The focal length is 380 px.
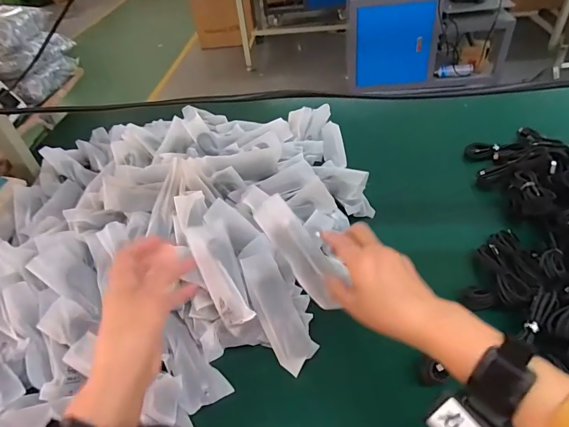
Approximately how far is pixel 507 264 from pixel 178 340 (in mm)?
457

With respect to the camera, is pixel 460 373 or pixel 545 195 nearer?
pixel 460 373

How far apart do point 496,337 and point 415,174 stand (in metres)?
0.432

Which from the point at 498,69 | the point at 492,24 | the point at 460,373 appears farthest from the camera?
the point at 498,69

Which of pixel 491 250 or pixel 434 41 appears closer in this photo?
pixel 491 250

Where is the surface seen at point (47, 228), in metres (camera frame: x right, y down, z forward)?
(-0.369, 0.023, 0.586)

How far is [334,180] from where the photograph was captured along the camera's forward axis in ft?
2.196

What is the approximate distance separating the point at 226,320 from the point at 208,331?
0.037 metres

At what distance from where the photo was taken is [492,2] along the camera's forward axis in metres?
1.944

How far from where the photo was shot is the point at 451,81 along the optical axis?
2171mm

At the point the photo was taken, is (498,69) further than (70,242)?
Yes

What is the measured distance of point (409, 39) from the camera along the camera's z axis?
6.784 ft

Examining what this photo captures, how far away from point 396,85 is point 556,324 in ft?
6.735

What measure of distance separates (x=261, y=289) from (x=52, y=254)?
284mm

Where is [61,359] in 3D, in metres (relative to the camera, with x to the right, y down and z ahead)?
(-0.268, 0.175, 0.453)

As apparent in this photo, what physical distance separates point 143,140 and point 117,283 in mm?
457

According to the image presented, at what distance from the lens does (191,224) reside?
20.86 inches

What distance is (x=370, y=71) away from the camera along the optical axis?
222.9 centimetres

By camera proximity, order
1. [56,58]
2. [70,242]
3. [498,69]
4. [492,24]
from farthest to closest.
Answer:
[498,69] > [492,24] > [56,58] > [70,242]

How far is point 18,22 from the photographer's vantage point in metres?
0.880

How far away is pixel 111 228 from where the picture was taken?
54.2cm

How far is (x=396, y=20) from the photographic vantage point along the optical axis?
2016mm

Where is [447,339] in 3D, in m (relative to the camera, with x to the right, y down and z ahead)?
(0.134, 0.104, 0.310)
